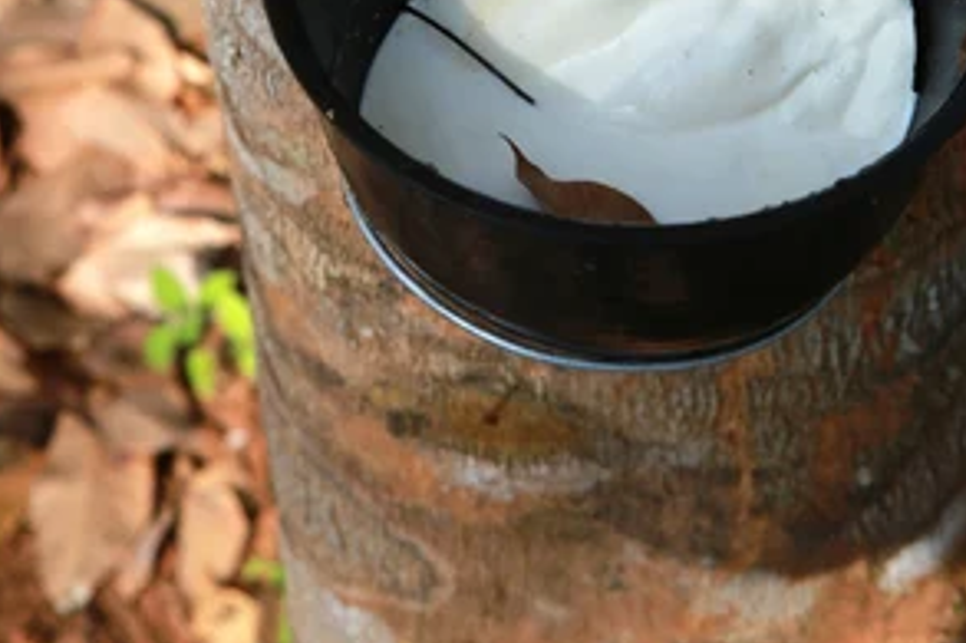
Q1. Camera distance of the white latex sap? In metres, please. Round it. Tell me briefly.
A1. Approximately 0.7 m.

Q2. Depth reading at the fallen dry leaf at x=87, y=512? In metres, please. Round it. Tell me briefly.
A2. I'd estimate 1.2 m.

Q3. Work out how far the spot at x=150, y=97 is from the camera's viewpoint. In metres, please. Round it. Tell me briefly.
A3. 1.3 m from the camera.

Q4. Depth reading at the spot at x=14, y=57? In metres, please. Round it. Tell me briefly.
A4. The camera is 1.3 m from the spot at x=14, y=57.

